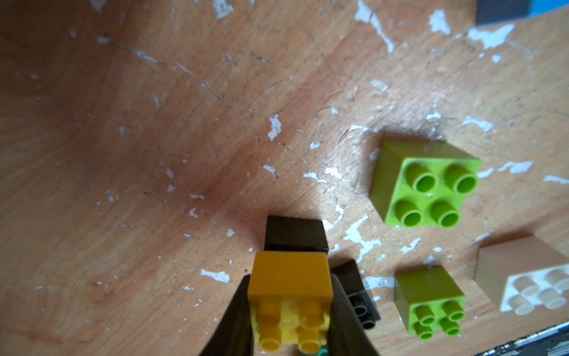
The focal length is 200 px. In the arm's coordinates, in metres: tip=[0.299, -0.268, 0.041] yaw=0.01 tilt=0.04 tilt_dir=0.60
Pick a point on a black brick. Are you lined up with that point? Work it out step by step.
Black brick: pixel (294, 234)
Where the gripper would land: (288, 285)
Error right in the image ≈ 0.004 m
Error up in the image ≈ 0.016 m
Image right, in the arm's axes = (cos(yaw), sin(yaw)) = (cos(0.01), sin(0.01)) = (1.000, 0.010)
Image up, in the arm's axes = (-sin(yaw), cos(yaw)) = (-0.010, 1.000)
Move = error right × image right + error up × image up = 0.004 × (1.000, 0.010) + 0.016 × (-0.010, 1.000) = (0.004, 0.016) m
Target = tip + move = (0.299, -0.268) + (0.004, 0.016) = (0.303, -0.252) m
Length of the move = √(0.004² + 0.016²) = 0.016 m
Lined up (within 0.02 m)? 0.016 < 0.02, so yes
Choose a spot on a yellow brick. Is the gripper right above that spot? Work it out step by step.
Yellow brick: pixel (290, 277)
Where the gripper would land: (288, 285)
Error right in the image ≈ 0.001 m
Error up in the image ≈ 0.019 m
Image right, in the arm's axes = (cos(yaw), sin(yaw)) = (cos(0.01), sin(0.01)) = (1.000, 0.010)
Image up, in the arm's axes = (-sin(yaw), cos(yaw)) = (-0.010, 1.000)
Move = error right × image right + error up × image up = 0.001 × (1.000, 0.010) + 0.019 × (-0.010, 1.000) = (0.001, 0.019) m
Target = tip + move = (0.299, -0.268) + (0.001, 0.019) = (0.300, -0.249) m
Length of the move = √(0.001² + 0.019²) = 0.019 m
Lined up (within 0.02 m)? 0.019 < 0.02, so yes
